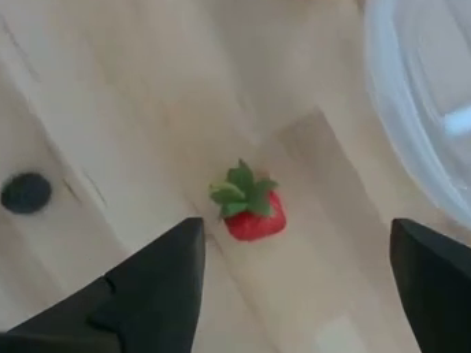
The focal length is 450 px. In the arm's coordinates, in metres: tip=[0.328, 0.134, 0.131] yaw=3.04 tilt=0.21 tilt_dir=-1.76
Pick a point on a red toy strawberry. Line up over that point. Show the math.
Red toy strawberry: at (252, 212)
Where the gripper would land: (280, 156)
Offset right in the image ≈ -0.016 m
Offset up in the image ≈ -0.024 m
Image right, in the arm's axes = (cos(yaw), sin(yaw)) = (cos(3.04), sin(3.04)) = (-0.995, 0.101)
Image up, in the arm's axes = (-sin(yaw), cos(yaw)) = (-0.101, -0.995)
Move = offset right · image right + offset up · image up = -0.016 · (-0.995, 0.101) + (-0.024) · (-0.101, -0.995) = (0.018, 0.022) m
Target = tip + move = (0.328, 0.134) + (0.018, 0.022) = (0.346, 0.156) m
Length of the move = √(0.018² + 0.022²) = 0.028 m
Lined up before the move (within 0.02 m)? 0.028 ≥ 0.02, so no
